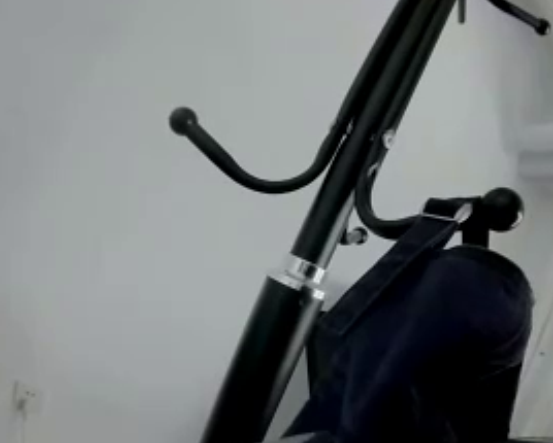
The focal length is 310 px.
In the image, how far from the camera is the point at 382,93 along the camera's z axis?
0.768ft

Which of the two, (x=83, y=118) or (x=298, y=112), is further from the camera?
(x=298, y=112)

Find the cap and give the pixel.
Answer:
(421, 338)

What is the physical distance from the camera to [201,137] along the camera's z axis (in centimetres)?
23.7

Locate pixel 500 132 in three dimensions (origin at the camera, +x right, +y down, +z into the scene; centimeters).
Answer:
(106.4, -48.4, 129.1)

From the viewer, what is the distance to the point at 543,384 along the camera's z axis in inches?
34.55

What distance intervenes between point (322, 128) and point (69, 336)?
2.980 ft

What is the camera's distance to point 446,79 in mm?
1141

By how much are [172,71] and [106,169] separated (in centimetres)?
29.5

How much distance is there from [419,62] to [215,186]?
666 millimetres

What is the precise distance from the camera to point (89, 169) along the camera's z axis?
0.741 metres

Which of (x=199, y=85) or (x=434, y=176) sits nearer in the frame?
(x=199, y=85)

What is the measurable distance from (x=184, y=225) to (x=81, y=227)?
25.6 cm

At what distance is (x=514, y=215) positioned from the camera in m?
0.125

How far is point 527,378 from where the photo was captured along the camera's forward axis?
3.102ft

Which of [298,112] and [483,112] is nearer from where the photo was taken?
[298,112]

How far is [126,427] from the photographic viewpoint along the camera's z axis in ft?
2.535

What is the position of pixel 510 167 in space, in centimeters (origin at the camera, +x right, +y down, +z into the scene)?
(118.2, -32.8, 134.5)
